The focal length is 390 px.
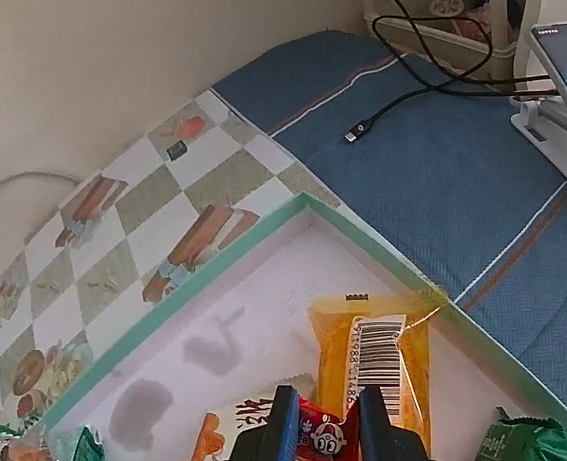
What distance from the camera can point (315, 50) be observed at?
1.449 ft

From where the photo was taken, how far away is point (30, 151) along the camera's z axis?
15.06 inches

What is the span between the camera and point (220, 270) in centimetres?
24.6

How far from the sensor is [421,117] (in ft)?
1.008

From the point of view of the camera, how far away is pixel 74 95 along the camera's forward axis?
0.384m

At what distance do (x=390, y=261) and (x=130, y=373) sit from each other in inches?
7.30

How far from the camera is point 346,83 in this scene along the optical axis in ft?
1.218

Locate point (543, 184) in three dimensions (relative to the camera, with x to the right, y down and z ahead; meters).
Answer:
(0.181, -0.040, 0.230)

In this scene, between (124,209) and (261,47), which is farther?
(261,47)

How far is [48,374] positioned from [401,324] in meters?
0.289

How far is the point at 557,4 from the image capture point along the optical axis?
22.8 centimetres

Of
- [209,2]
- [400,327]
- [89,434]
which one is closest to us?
[400,327]

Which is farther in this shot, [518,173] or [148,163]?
[148,163]

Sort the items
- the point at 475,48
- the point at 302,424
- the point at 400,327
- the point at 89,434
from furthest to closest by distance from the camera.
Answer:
the point at 475,48 → the point at 89,434 → the point at 400,327 → the point at 302,424

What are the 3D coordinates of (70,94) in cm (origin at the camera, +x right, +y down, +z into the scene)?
(-24.4, -16.4, 38.0)

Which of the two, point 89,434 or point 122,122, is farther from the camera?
point 122,122

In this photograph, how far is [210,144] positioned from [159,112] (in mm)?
133

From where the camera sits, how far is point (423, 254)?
228 millimetres

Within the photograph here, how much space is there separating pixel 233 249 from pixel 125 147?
0.865 ft

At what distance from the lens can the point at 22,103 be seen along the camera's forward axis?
35.0cm

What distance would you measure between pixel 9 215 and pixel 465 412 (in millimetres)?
509

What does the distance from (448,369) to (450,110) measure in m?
0.226

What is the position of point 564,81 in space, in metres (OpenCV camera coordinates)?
(0.176, -0.107, 0.192)
